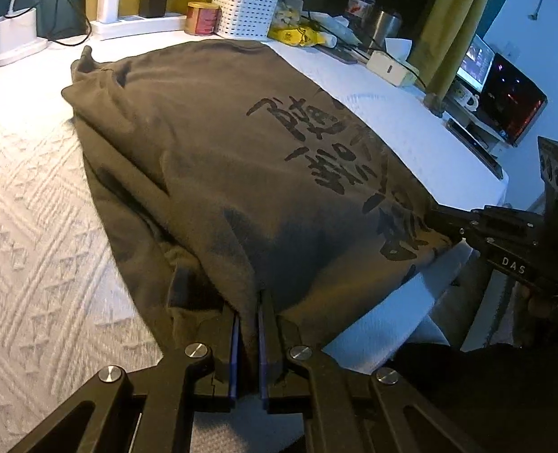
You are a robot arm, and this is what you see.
Say the depth of the surface at x=146, y=57.
(A) 92.3 cm
(B) 23.0 cm
(C) 36.5 cm
(D) 58.1 cm
(B)
Between the surface at x=297, y=315 and the surface at x=95, y=46, which is at greater depth?
(A) the surface at x=297, y=315
(B) the surface at x=95, y=46
(B)
depth from camera for the surface at x=299, y=341
(A) 18.1 cm
(B) 8.9 cm
(B)
